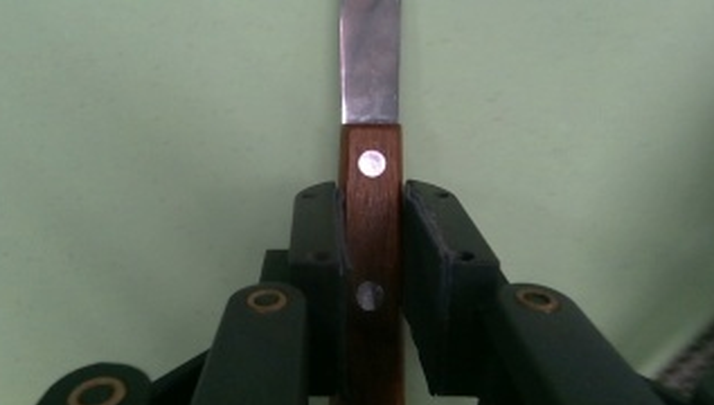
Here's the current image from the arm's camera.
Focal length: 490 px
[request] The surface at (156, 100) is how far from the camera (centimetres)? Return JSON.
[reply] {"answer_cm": 12.2}
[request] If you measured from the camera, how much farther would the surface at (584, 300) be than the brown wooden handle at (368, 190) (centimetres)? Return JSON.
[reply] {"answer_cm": 2.1}
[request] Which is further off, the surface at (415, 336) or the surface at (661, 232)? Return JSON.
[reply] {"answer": "surface at (661, 232)"}
